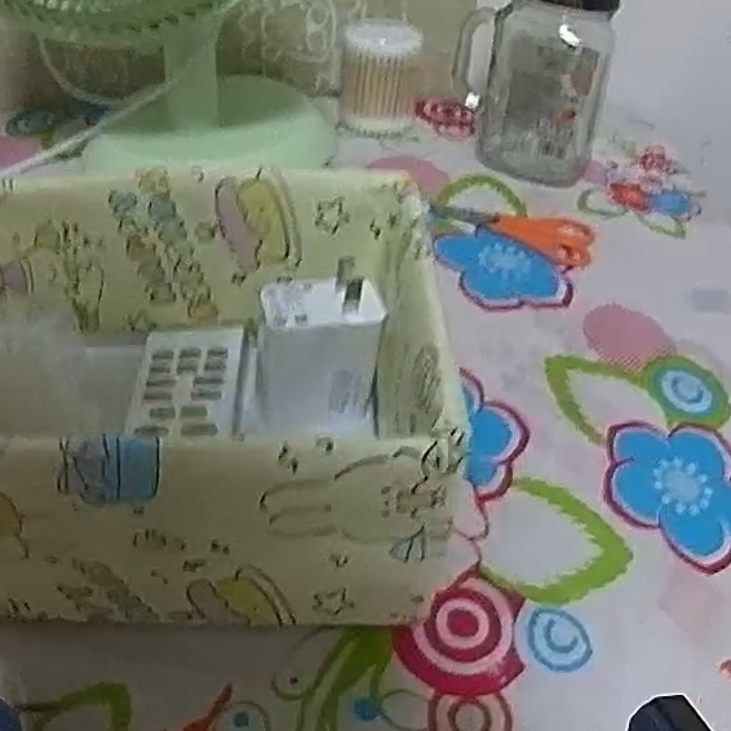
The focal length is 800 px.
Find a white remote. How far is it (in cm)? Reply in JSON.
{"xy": [189, 377], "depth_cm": 32.3}
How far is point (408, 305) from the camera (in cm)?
26.7
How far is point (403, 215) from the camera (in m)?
0.29
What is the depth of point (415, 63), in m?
0.50
